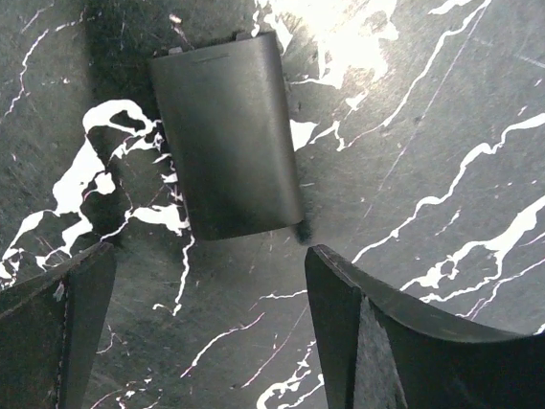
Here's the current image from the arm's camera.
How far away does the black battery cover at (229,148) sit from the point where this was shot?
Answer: 13.3cm
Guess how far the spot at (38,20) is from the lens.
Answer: 11.2cm
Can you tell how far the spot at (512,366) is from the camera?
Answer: 5.0cm
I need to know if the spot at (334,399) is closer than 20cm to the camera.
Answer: yep
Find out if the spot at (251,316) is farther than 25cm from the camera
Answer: nope
